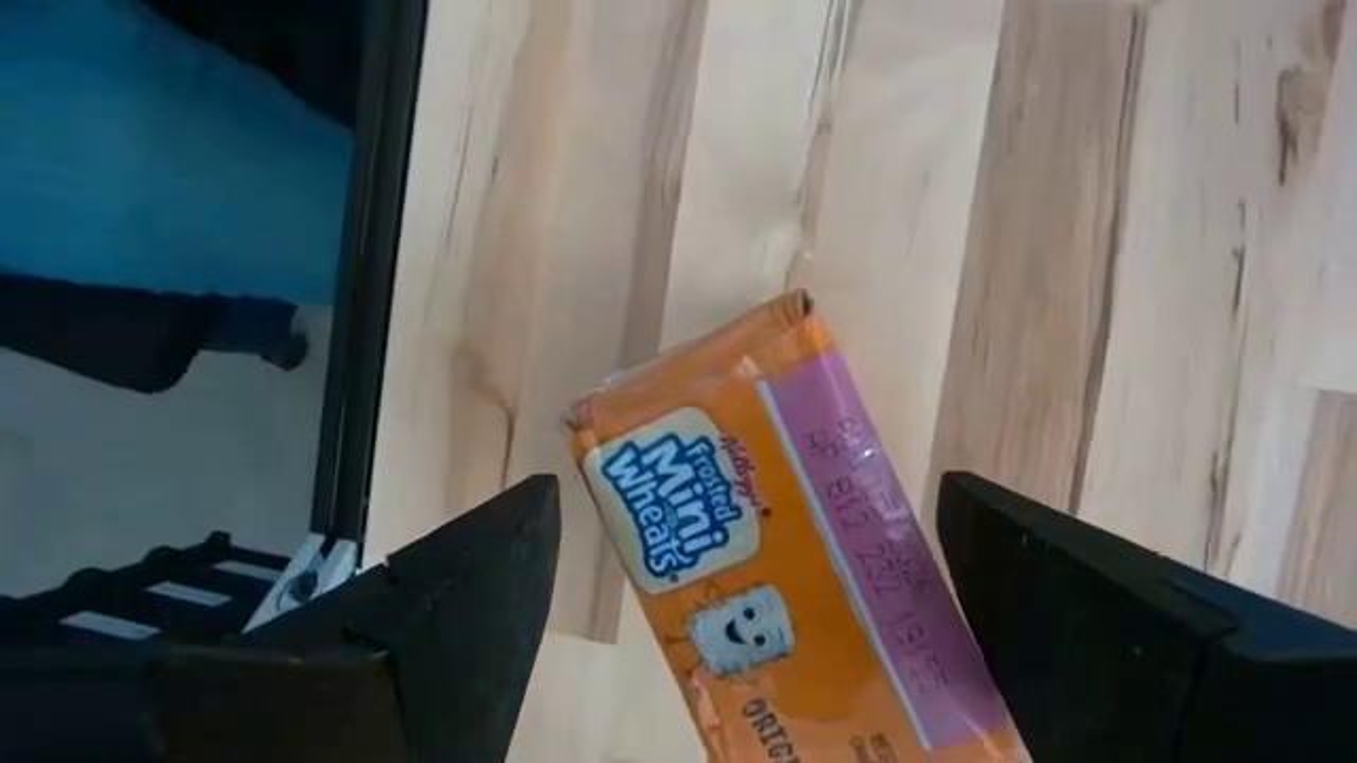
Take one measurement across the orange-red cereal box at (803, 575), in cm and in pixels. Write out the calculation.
Actual span ≈ 4.0 cm
Edge pixels: (660, 643), (917, 522)
Apparent span = √((917 - 660)² + (643 - 522)²) = 284 px
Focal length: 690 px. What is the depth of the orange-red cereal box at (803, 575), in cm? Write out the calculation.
Distance from the camera = focal length × actual span / apparent span = 690 × 4.0 / 284 = 9.7 cm
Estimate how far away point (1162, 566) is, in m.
0.07
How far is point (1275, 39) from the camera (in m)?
0.19
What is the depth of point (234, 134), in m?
0.49
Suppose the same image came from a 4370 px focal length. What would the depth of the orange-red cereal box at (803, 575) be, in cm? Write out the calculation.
Distance from the camera = focal length × actual span / apparent span = 4370 × 4.0 / 284 = 61.5 cm
